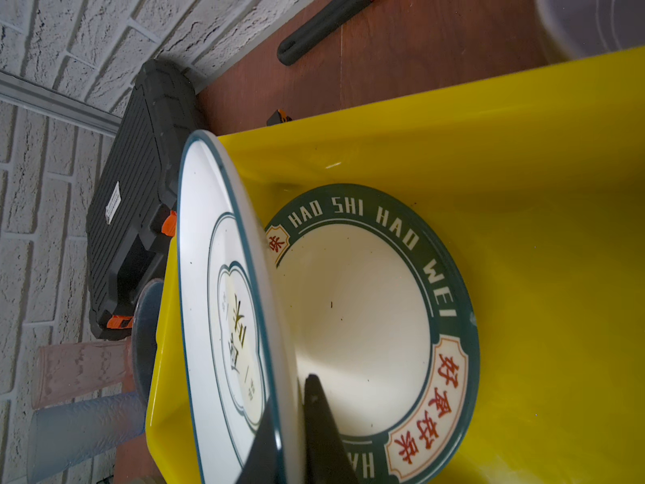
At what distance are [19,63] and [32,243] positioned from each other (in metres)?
0.30

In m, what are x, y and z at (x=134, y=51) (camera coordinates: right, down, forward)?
(-0.300, -0.285, 0.397)

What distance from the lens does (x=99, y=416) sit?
0.38 metres

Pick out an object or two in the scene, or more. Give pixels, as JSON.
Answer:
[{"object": "green lettered-rim plate", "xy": [352, 319]}]

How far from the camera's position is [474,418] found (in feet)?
0.55

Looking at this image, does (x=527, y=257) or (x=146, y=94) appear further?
(x=146, y=94)

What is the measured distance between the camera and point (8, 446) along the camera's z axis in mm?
440

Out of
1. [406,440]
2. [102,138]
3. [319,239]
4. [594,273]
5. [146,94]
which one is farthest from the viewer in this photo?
[102,138]

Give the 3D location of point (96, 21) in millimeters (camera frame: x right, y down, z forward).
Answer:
(-321, -293, 347)

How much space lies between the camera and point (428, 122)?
0.11 m

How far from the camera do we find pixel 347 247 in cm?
21.6

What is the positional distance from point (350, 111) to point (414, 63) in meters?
0.13

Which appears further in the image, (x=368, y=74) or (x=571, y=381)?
(x=368, y=74)

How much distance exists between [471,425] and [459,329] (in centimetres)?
5.8

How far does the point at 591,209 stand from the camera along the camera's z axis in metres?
0.15

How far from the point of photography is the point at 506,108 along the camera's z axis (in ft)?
0.31

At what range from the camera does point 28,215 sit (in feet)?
1.53

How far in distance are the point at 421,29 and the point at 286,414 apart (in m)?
0.26
